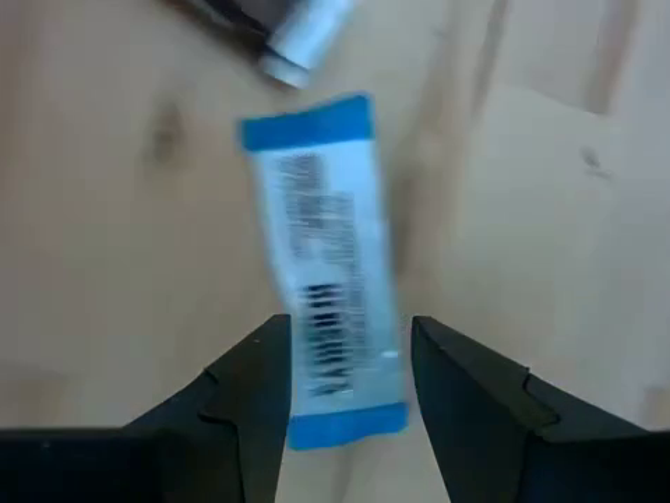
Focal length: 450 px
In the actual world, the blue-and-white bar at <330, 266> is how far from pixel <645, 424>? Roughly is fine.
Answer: 0.13 metres or so.
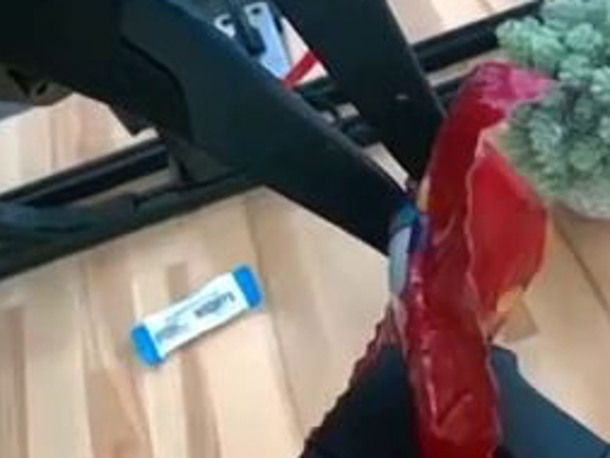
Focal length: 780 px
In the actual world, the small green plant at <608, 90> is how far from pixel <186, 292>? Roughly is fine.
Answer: 0.33 metres or so.
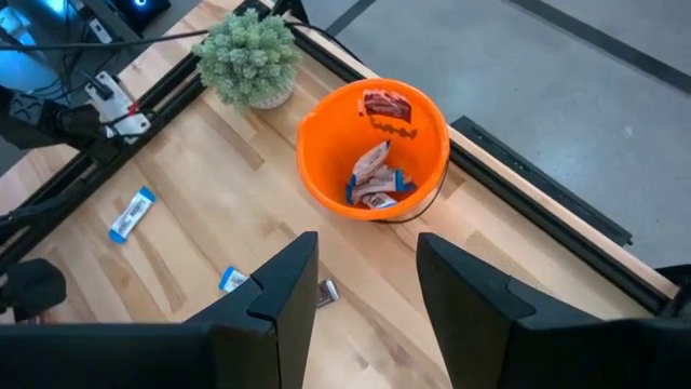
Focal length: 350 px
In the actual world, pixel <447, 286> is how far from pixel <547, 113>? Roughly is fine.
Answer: 1.55 metres or so.
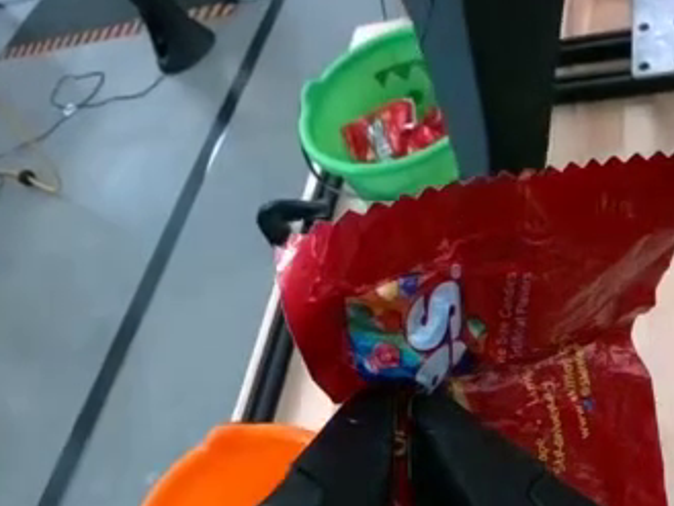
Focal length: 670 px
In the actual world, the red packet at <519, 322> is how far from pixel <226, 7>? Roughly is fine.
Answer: 3.03 metres or so.
